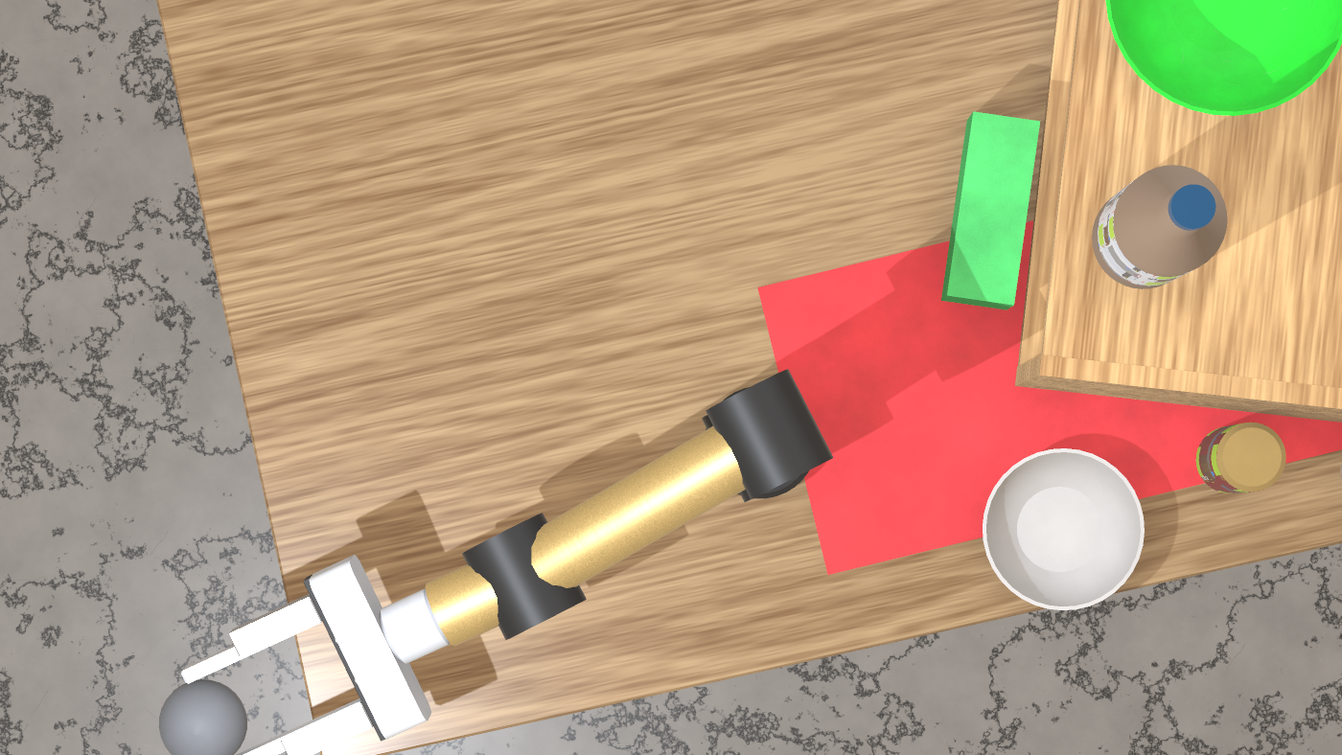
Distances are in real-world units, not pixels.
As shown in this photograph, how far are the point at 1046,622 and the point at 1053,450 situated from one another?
3.178 ft

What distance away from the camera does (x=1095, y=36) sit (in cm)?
310.9

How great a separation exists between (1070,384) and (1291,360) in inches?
7.17

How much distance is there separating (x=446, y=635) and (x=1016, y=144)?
59.0 centimetres

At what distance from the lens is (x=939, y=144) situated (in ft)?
10.931

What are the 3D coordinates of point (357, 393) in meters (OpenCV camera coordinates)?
(-0.249, 0.013, 3.325)

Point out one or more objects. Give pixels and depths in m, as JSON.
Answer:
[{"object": "ball", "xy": [202, 720], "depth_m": 3.137}, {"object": "bottle", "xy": [1160, 227], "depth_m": 2.869}]

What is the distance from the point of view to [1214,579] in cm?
423.1

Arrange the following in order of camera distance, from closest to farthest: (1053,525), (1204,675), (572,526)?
(572,526), (1053,525), (1204,675)

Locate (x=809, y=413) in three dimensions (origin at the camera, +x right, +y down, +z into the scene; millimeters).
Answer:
(101, 26, 3053)

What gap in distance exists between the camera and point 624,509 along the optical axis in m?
3.078

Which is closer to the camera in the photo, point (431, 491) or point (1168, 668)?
point (431, 491)

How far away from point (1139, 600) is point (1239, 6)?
123.2 centimetres

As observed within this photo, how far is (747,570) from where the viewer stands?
3319 millimetres

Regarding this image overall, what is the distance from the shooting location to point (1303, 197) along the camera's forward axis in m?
3.105

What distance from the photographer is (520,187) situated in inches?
131.12

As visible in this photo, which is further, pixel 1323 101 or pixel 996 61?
pixel 996 61

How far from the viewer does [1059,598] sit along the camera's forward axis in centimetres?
329.3
